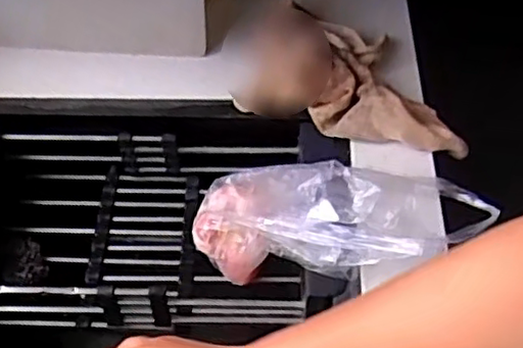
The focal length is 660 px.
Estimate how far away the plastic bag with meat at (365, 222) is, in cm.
57.5
